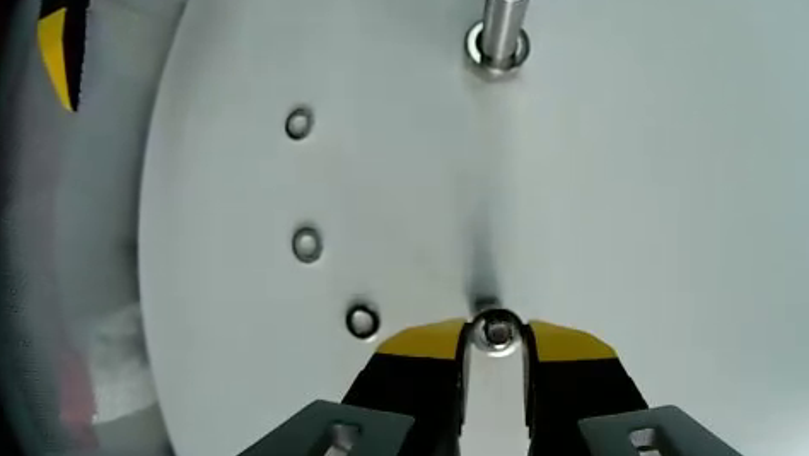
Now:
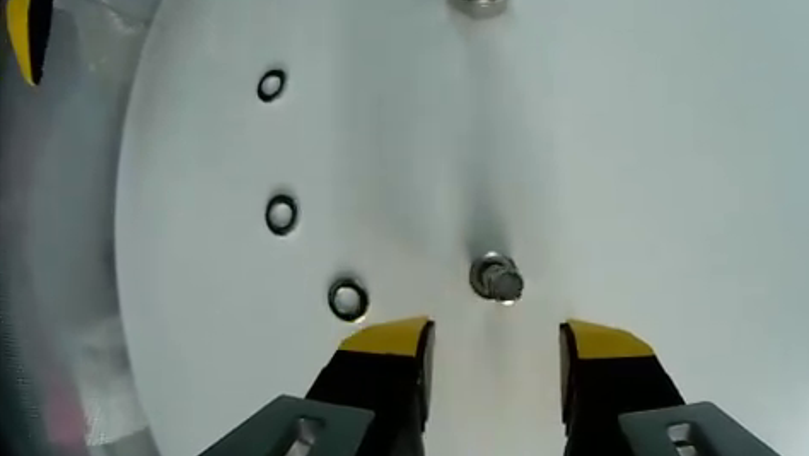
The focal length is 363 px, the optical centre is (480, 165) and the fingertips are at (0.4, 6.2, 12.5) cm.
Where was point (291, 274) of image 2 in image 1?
[312, 296]
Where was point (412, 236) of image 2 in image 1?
[422, 269]
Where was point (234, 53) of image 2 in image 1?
[263, 86]
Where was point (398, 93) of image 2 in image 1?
[415, 146]
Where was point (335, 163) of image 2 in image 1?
[356, 204]
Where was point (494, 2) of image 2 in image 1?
[507, 72]
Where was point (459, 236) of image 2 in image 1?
[463, 276]
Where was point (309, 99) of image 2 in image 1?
[333, 141]
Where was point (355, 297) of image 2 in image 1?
[369, 320]
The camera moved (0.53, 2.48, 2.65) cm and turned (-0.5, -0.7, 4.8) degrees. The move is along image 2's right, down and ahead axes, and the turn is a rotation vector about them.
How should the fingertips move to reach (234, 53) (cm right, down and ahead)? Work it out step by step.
Same point in image 1: (263, 86)
Lens distortion: too large to triangulate
Depth by eye ≈ 17.0 cm
Right of the camera ≈ -14.4 cm
Down from the camera ≈ -6.6 cm
From the fingertips = (right, down, depth) - fingertips = (-14.4, -6.6, 17.0) - (0.4, 6.2, 12.5) = (-14.8, -12.8, 4.5) cm
If I closed now, would that point be between the fingertips? no
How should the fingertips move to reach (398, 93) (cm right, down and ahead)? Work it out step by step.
Same point in image 1: (415, 146)
Lens distortion: small
With the camera's turn undone = (415, 146) rotated by (0.5, 0.7, -4.8) degrees = (418, 148)
Parallax in y = 148 - 93 = 55 px
Pixels from centre = 148 - 165 = -17 px
Depth = (focal length · move down - pixels from centre · move ahead) / parallax = (363 · 2.48 - (-17) · 2.65) / 55 = (900.24 - (-45.05)) / 55 = 945.29 / 55 = 17.2 cm
Right of the camera = (x - centre x) · depth / focal length = (398 - 480) · 17.2 / 363 = -3.9 cm
Down from the camera = (y - centre y) · depth / focal length = (93 - 165) · 17.2 / 363 = -3.4 cm
From the fingertips = (right, down, depth) - fingertips = (-3.9, -3.4, 17.2) - (0.4, 6.2, 12.5) = (-4.3, -9.6, 4.7) cm
If I closed now, would that point be between the fingertips? no
